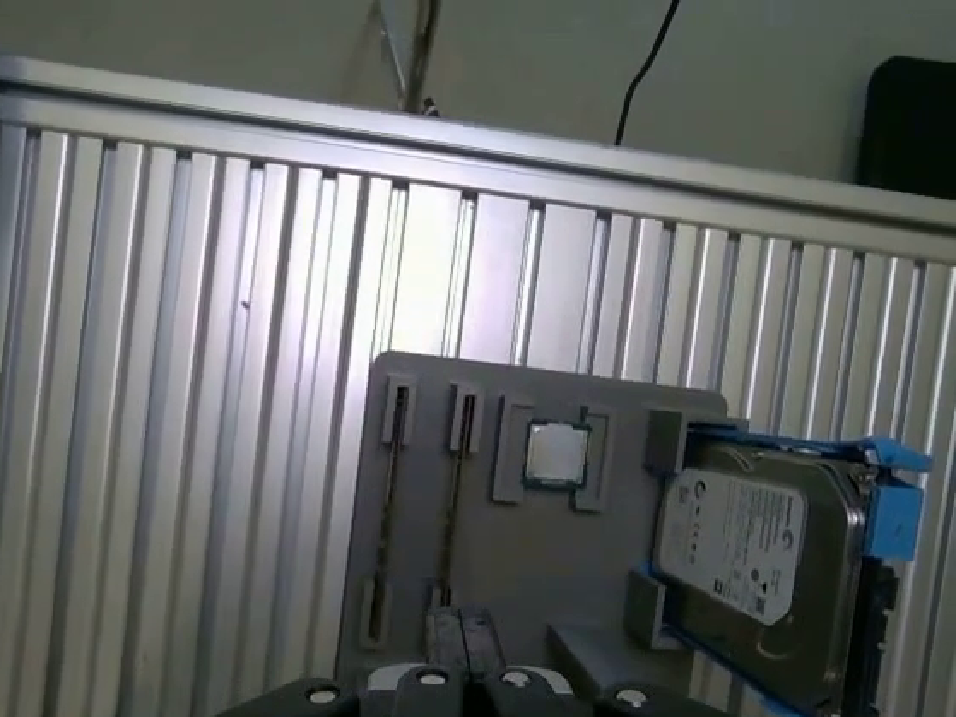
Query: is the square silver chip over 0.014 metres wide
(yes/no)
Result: yes
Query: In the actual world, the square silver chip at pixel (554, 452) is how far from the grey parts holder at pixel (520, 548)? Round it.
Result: 0.06 metres
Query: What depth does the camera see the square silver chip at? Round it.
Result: 0.37 metres
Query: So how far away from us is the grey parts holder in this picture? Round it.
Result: 0.38 metres
